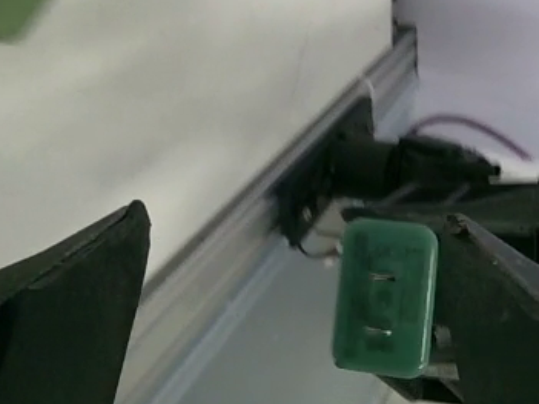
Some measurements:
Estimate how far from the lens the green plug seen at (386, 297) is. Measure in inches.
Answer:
I'd say 6.4 in.
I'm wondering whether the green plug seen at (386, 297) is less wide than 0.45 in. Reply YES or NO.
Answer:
NO
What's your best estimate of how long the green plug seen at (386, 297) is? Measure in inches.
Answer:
Somewhere around 1.6 in.
